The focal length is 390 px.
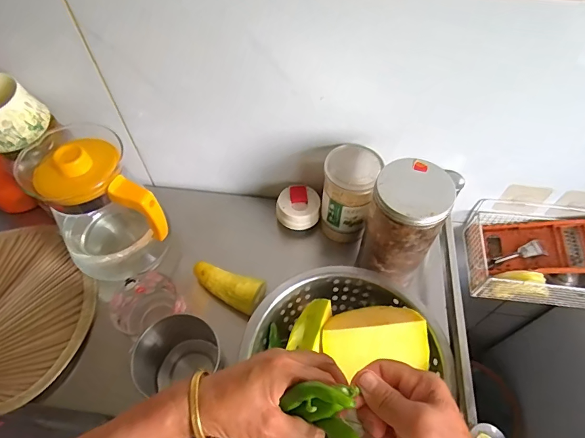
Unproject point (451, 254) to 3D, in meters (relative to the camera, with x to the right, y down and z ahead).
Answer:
(0.227, 0.050, 0.551)

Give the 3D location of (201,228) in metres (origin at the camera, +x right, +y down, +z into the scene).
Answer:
(-0.161, 0.017, 0.688)

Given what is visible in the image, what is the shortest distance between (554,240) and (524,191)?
11.0 centimetres

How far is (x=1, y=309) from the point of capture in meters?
0.58

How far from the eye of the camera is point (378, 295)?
1.850ft

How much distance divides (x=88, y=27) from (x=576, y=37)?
1210 mm

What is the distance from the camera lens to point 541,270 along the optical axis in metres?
0.64

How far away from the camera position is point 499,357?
113.1 cm

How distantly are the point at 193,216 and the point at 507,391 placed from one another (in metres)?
1.01

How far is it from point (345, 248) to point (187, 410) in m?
0.44

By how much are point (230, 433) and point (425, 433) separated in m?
0.14

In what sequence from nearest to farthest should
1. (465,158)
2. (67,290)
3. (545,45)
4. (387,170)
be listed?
(387,170) → (67,290) → (465,158) → (545,45)

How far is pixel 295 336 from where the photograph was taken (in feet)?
1.68

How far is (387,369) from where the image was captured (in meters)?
0.31

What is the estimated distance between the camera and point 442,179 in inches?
19.12

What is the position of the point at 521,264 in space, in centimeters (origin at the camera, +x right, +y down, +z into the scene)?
(39.2, 7.8, 65.8)

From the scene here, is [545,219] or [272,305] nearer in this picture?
[272,305]

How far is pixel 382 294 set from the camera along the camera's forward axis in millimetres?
561

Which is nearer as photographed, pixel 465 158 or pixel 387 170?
pixel 387 170

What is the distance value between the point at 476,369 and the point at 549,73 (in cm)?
92.2

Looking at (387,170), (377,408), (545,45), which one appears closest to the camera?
(377,408)

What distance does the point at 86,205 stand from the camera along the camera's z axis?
491 mm
